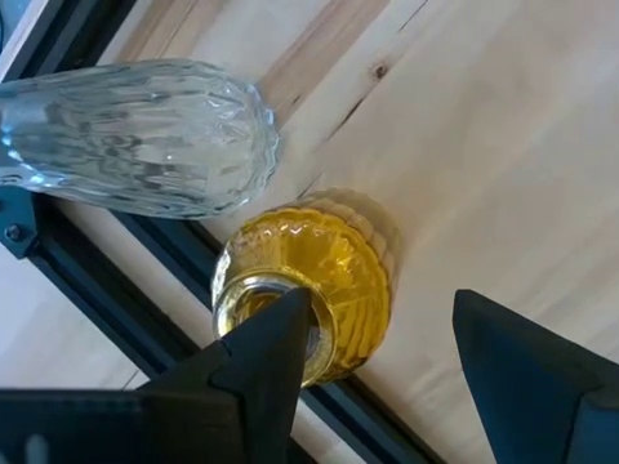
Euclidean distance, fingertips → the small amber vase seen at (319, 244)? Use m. 0.026m.
